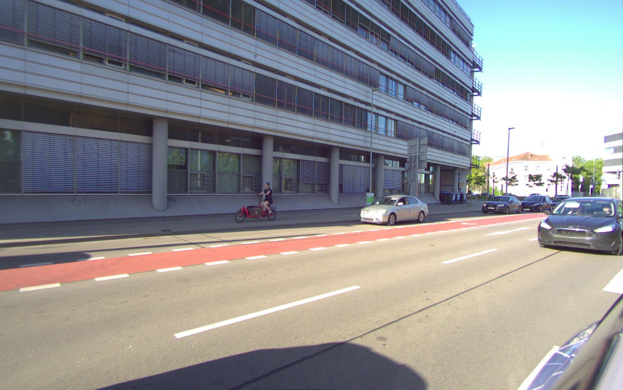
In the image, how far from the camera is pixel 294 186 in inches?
817

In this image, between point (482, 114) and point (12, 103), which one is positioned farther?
point (482, 114)

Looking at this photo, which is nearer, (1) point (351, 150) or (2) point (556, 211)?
(2) point (556, 211)

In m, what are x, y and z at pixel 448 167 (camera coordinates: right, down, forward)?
(19.32, -3.08, 44.11)

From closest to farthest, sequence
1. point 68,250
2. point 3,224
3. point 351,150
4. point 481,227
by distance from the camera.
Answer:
point 68,250 → point 3,224 → point 481,227 → point 351,150

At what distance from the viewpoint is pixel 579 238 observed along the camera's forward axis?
27.4 feet

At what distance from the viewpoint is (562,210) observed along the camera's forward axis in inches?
378

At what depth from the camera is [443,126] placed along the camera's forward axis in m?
34.1

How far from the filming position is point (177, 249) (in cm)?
846

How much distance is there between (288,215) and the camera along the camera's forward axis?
17.5 m

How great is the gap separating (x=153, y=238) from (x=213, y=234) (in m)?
1.94

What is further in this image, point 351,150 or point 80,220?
point 351,150

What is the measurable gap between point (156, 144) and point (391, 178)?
2074 centimetres

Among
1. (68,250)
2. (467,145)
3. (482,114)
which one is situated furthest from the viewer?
(482,114)

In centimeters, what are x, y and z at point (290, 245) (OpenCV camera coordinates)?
(-49, 150, 932)

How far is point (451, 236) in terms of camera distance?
11423mm

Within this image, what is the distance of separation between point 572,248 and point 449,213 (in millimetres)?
14506

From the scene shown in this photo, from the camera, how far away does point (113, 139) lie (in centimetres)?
1329

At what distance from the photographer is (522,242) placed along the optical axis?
33.0ft

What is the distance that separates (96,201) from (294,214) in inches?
366

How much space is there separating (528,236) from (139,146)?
1570 cm

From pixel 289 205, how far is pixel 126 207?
29.1 feet

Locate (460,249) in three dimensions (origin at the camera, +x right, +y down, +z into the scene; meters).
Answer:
(4.10, 1.50, 8.59)
